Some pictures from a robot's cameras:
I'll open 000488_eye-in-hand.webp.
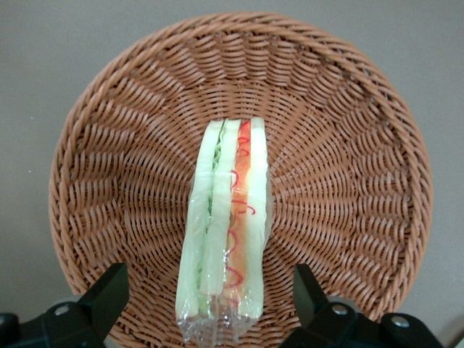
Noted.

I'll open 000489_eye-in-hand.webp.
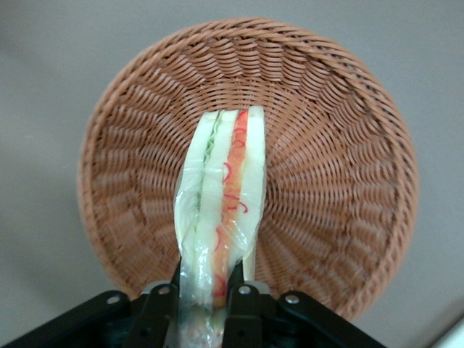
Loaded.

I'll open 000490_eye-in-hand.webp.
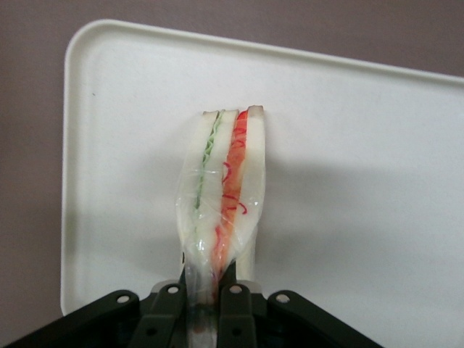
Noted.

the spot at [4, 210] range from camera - 24 cm
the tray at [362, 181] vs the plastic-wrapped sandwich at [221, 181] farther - the tray
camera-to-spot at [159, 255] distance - 24 cm
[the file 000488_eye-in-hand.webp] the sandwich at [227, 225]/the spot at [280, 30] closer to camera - the sandwich at [227, 225]
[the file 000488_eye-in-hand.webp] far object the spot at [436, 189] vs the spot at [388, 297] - the spot at [436, 189]
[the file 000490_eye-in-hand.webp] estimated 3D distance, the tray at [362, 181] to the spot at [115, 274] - 23 cm
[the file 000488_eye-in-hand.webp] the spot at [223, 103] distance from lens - 24 cm
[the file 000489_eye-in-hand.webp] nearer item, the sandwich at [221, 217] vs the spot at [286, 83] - the sandwich at [221, 217]
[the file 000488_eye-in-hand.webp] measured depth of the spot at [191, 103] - 25 cm
